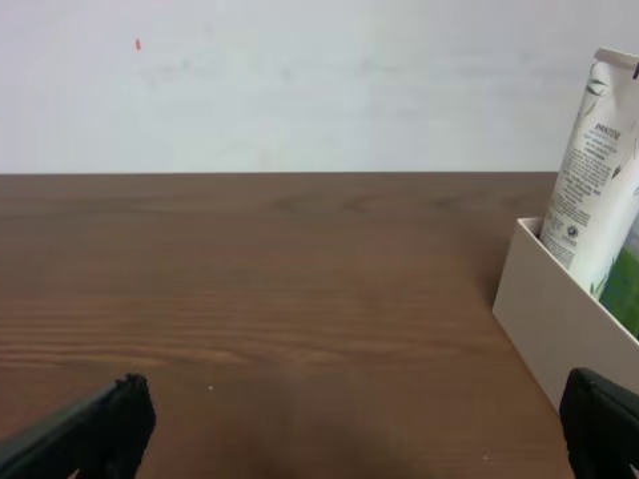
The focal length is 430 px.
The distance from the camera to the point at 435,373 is 31.1 cm.
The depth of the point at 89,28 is 52.2 cm.
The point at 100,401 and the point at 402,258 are 37.7 cm apart.
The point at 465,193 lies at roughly 56.3 cm from the camera.
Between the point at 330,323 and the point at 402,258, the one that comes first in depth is the point at 330,323.
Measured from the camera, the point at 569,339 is 26.0 cm away.
